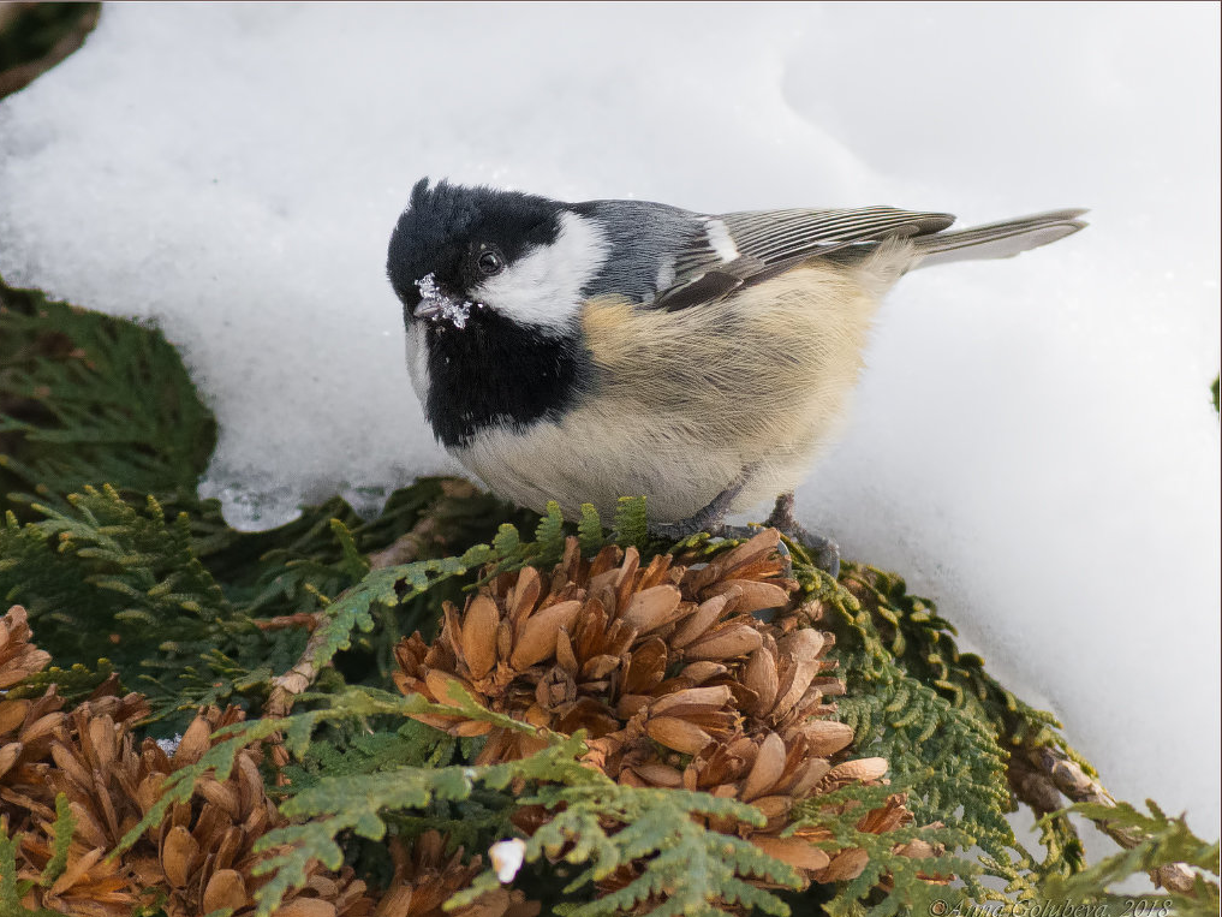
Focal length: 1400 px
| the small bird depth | 19.3 centimetres |
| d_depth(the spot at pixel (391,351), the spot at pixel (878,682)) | 5.5 centimetres |
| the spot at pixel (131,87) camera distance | 24.3 centimetres |
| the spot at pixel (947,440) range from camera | 21.2 centimetres |
